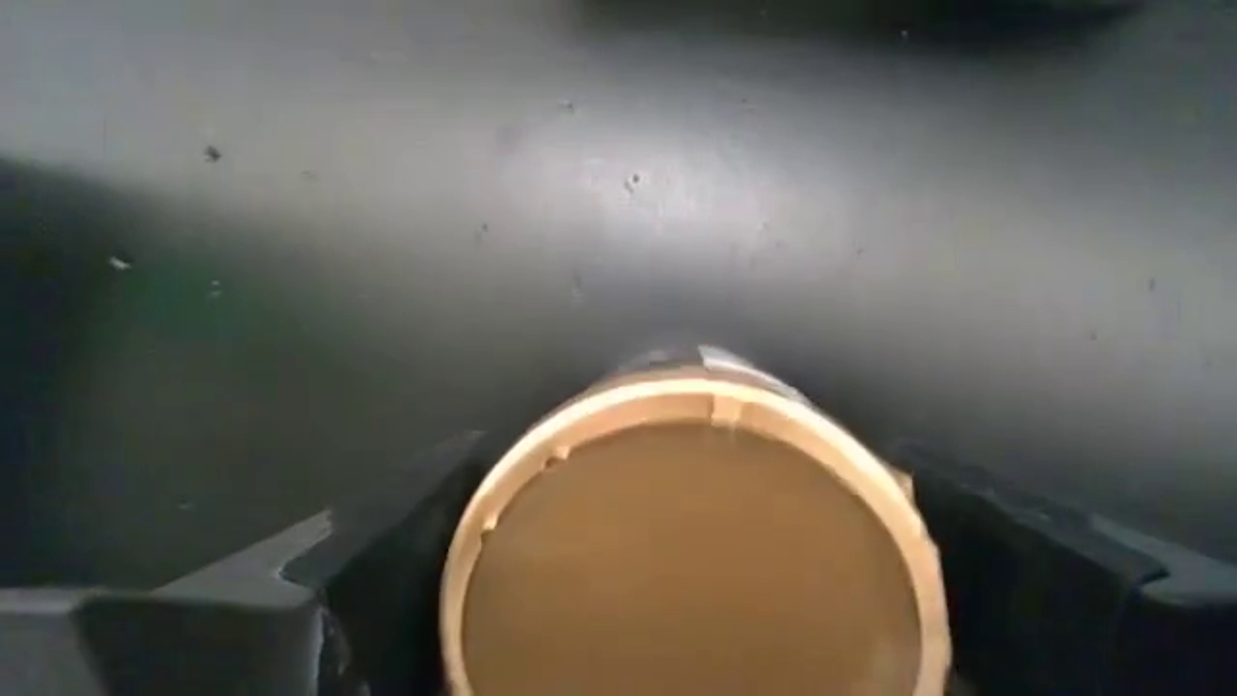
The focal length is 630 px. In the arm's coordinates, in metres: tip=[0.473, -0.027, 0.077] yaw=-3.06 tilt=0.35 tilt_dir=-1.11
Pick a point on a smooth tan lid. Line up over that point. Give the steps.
Smooth tan lid: pixel (677, 563)
Spot straight below the gripper: (688, 461)
Gap right in the image ≈ -0.001 m
Gap up in the image ≈ -0.007 m
Image right, in the arm's axes = (cos(yaw), sin(yaw)) = (cos(-3.06), sin(-3.06)) = (-0.997, -0.082)
Image up, in the arm's axes = (-sin(yaw), cos(yaw)) = (0.082, -0.997)
Move = gap right × image right + gap up × image up = -0.001 × (-0.997, -0.082) + (-0.007) × (0.082, -0.997) = (0.000, 0.007) m
Goal = tip + move = (0.473, -0.027) + (0.000, 0.007) = (0.473, -0.020) m
Length of the move = √(0.000² + 0.007²) = 0.007 m
Lined up to begin with (within 0.02 m)? 0.007 < 0.02, so yes
